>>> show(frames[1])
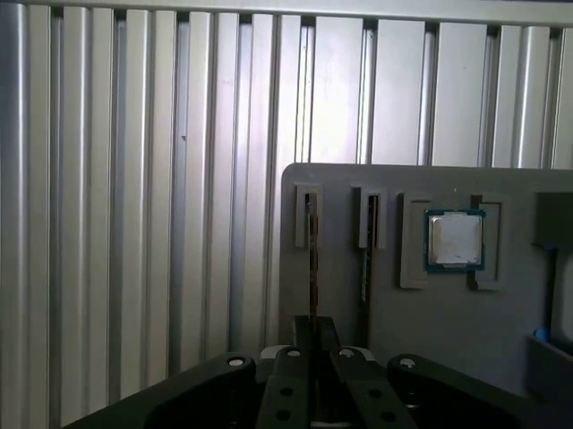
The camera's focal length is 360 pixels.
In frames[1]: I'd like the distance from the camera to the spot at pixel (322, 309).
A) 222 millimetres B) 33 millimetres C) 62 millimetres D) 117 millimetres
A)
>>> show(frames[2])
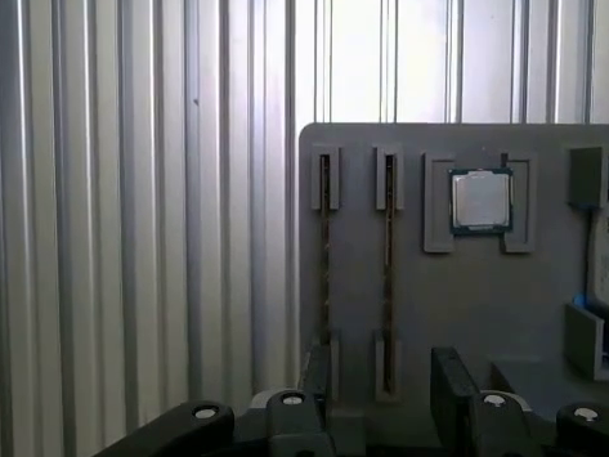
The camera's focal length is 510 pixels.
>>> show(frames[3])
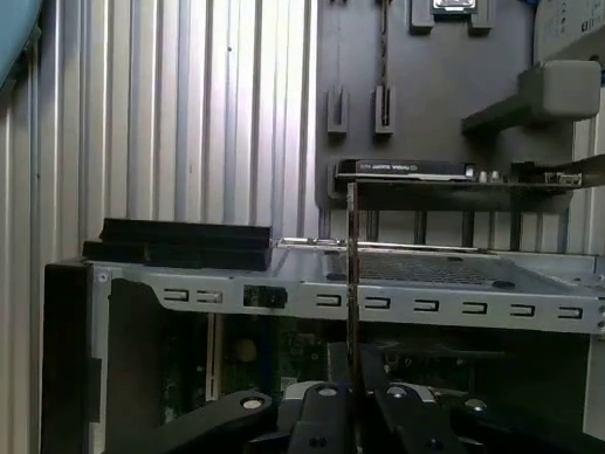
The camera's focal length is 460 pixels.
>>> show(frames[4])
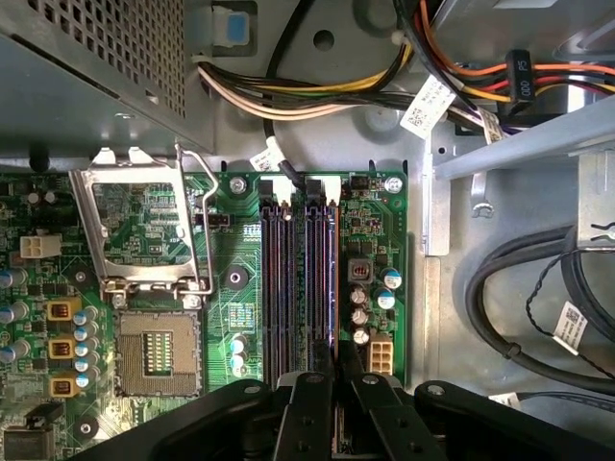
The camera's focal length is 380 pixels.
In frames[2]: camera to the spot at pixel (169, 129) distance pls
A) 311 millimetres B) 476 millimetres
A)
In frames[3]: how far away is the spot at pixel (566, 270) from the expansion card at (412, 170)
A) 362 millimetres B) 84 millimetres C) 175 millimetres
C)
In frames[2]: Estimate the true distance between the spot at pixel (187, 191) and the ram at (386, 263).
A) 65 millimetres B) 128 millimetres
B)
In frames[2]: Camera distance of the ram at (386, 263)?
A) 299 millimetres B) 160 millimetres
A)
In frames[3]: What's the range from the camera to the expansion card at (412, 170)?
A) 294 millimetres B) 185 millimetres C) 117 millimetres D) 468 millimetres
A)
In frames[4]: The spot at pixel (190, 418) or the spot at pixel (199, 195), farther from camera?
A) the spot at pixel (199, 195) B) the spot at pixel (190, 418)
A)
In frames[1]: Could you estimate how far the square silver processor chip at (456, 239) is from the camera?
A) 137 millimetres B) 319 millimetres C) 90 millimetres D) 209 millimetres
D)
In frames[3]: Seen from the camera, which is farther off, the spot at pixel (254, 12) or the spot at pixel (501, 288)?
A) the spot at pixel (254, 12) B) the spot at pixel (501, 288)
A)
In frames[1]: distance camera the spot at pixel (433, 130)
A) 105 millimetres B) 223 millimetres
B)
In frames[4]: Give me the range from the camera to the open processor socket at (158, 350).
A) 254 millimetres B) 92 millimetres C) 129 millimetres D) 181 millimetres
D)
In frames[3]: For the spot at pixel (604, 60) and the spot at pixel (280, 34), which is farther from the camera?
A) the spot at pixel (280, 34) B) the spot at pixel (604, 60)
A)
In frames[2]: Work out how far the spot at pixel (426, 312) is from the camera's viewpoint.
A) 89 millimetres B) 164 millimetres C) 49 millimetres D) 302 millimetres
D)
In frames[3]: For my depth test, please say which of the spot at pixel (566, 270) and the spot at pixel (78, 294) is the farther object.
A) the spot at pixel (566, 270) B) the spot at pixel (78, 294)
A)
